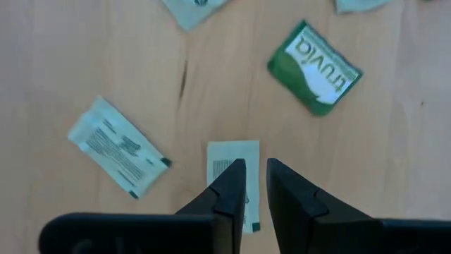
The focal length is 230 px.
the green sachet at [315, 68] camera range (metres): 0.145
the green sachet at [315, 68] physical width (metres): 0.052
